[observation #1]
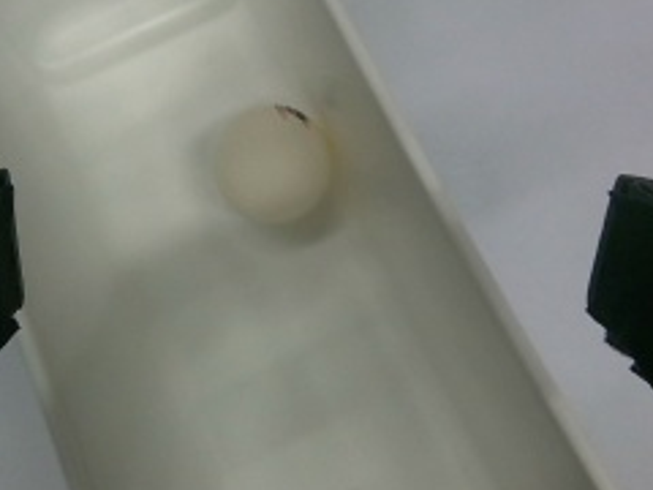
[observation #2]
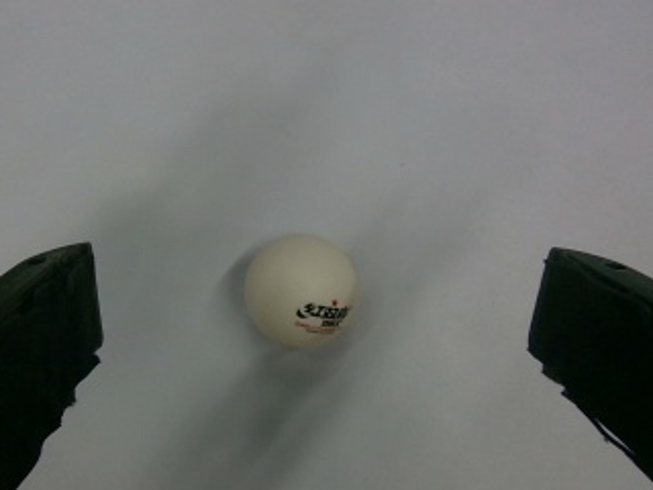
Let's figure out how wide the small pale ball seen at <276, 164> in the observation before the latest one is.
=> 4.5 cm
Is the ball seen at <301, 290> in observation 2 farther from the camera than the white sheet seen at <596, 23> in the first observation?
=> no
